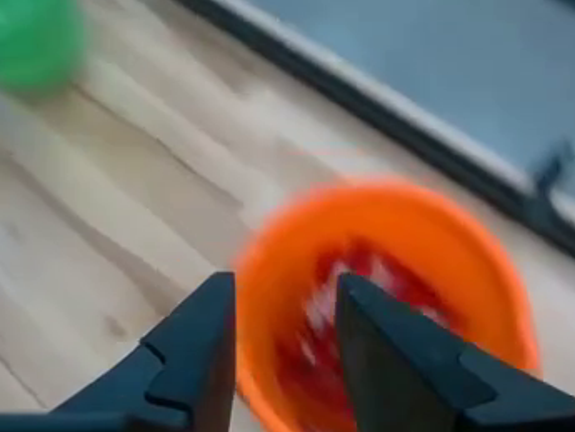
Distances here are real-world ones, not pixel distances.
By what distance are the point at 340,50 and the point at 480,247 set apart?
4.205 feet

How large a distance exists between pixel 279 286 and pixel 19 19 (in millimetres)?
294

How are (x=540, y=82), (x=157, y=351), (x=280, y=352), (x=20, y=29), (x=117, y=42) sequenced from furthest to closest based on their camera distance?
(x=540, y=82)
(x=117, y=42)
(x=20, y=29)
(x=280, y=352)
(x=157, y=351)

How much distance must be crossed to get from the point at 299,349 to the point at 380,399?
0.975ft

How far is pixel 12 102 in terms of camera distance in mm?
521

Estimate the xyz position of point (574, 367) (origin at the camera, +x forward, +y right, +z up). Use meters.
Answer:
(0.418, 0.212, -0.113)

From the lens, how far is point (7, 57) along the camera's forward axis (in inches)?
17.55

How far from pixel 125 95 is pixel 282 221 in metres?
0.272

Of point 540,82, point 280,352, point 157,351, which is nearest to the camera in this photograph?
point 157,351

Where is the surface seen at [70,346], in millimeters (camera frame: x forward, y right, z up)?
(436, -179, -107)

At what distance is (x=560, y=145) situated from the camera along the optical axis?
1.399 metres

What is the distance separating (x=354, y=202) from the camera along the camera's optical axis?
339 millimetres

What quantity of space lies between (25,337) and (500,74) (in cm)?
138.5

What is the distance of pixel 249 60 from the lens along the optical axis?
0.527 meters

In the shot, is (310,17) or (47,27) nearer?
(47,27)

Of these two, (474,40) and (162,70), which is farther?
(474,40)

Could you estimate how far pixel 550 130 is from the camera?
55.68 inches

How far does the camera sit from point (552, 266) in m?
0.446

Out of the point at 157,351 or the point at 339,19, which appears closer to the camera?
the point at 157,351

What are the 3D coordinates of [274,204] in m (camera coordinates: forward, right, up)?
(0.473, -0.012, 0.010)

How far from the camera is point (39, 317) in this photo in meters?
0.445

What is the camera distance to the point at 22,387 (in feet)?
1.395

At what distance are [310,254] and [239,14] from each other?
0.926 ft
